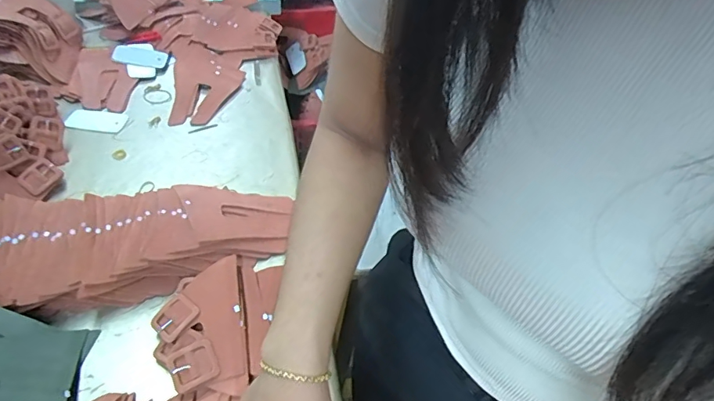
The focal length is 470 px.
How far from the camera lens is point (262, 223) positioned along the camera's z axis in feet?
2.19

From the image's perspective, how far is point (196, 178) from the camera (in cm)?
73.3

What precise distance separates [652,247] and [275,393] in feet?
0.85

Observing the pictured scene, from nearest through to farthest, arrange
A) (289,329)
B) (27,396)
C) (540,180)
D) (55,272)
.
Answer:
1. (540,180)
2. (289,329)
3. (27,396)
4. (55,272)

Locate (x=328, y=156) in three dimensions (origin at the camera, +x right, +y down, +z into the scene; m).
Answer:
(-0.025, -0.038, 0.396)

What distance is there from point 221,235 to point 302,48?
2.768 ft

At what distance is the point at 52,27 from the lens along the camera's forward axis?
2.876 feet

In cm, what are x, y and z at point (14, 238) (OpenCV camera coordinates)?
(-42.6, 4.7, 56.1)

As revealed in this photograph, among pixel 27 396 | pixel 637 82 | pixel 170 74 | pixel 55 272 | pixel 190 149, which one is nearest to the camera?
pixel 637 82

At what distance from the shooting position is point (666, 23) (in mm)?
162

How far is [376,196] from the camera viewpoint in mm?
403

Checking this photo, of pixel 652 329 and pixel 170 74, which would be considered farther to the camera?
pixel 170 74

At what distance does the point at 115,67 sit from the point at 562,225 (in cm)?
93.0

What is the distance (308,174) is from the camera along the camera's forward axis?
15.75 inches

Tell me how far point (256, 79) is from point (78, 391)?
0.64m

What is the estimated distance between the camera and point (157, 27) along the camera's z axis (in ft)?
3.20

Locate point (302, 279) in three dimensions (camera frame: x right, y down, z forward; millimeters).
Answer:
(-42, 60, 360)

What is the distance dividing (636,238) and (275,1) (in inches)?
44.21

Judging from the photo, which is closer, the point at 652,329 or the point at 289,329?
the point at 652,329

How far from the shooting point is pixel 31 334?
50.6cm

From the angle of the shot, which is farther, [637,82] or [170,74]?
[170,74]

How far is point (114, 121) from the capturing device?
0.81 m

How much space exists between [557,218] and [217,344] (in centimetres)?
43.5
